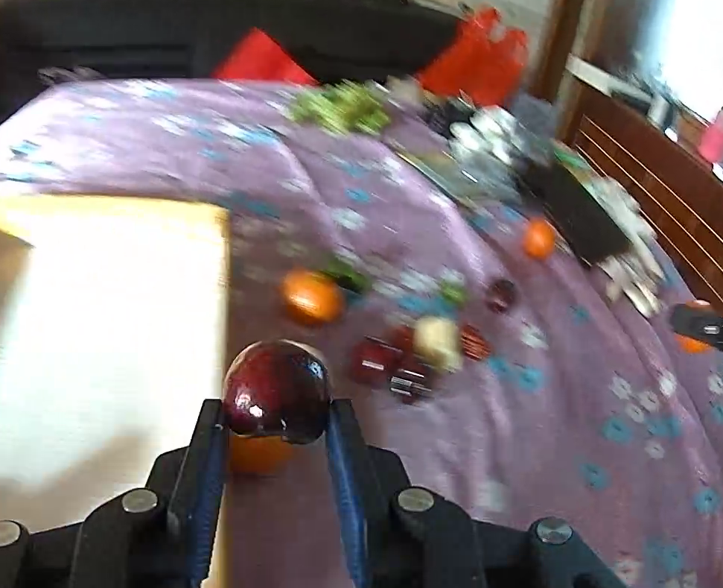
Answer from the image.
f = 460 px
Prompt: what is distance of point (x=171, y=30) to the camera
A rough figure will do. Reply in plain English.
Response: Close to 119 centimetres.

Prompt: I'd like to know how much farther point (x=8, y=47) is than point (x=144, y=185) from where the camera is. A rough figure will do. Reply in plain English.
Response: It's 63 centimetres deeper.

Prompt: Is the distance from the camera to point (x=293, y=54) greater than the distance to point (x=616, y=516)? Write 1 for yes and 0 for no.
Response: 1

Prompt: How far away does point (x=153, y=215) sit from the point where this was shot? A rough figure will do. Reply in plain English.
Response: Its depth is about 30 centimetres.

